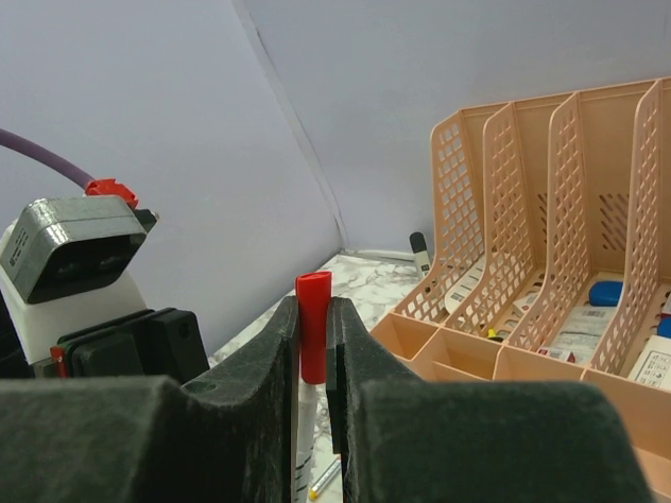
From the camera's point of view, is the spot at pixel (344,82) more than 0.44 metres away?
yes
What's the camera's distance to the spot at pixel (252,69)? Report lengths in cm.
82 centimetres
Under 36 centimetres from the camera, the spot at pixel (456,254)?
no
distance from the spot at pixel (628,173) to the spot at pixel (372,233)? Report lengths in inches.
20 inches
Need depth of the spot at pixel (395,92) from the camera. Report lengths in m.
0.68 metres
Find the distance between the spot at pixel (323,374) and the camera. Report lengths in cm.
15 centimetres
